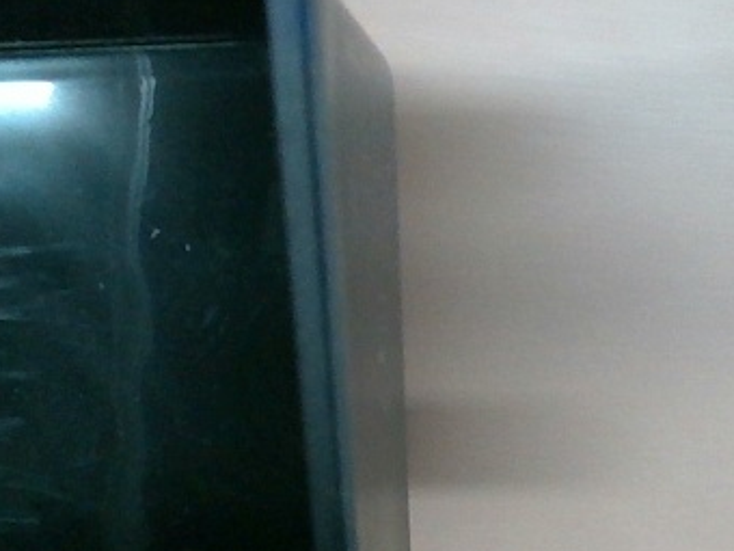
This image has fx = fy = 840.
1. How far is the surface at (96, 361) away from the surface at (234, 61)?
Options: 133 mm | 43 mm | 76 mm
76 mm
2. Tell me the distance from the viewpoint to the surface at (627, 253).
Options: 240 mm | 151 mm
240 mm
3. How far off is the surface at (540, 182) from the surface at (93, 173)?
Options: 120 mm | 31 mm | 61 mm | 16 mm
120 mm
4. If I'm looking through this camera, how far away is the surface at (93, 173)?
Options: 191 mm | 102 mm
191 mm
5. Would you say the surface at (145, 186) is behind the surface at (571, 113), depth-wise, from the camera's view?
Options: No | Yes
No
